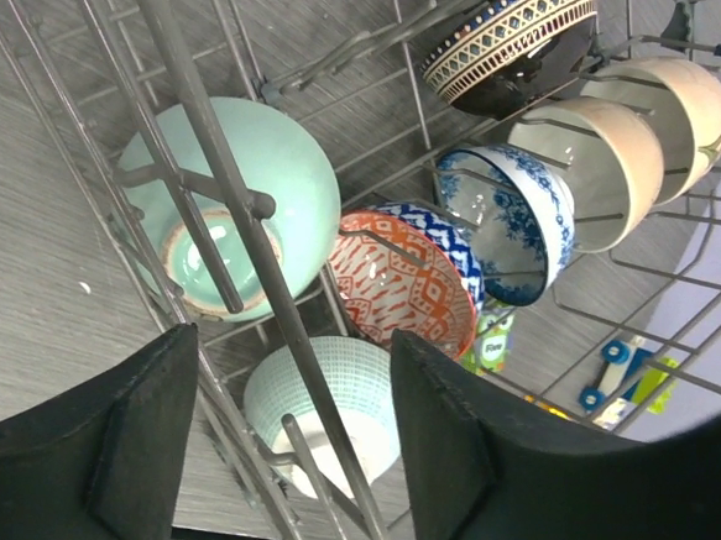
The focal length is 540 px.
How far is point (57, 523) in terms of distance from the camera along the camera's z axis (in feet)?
0.193

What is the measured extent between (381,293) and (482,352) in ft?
0.653

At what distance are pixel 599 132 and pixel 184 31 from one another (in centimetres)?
26.4

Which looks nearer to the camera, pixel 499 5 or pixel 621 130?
pixel 499 5

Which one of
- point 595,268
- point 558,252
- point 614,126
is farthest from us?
point 595,268

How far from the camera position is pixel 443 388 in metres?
0.100

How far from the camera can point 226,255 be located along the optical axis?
22.5 centimetres

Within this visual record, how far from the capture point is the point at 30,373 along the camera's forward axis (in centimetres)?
29.7

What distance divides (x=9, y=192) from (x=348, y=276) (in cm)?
20.6

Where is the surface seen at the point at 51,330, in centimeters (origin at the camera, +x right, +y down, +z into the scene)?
(-18.5, 3.6, 29.9)

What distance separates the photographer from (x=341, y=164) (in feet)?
1.280

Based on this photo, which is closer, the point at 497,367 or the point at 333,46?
the point at 333,46

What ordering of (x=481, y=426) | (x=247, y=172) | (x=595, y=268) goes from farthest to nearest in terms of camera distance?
(x=595, y=268), (x=247, y=172), (x=481, y=426)

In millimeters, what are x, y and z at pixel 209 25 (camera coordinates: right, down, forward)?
(-91, -147, 314)

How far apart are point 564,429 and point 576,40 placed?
0.317 m

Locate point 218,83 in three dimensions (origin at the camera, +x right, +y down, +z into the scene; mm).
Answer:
(-88, -116, 325)

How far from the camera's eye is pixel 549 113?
0.375 m

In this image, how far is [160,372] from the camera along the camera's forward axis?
0.106m

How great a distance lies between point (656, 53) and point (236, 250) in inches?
21.55

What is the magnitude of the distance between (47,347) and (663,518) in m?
0.333

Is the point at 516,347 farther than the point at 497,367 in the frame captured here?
Yes

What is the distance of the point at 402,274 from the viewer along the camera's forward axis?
13.46 inches

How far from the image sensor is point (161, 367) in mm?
107
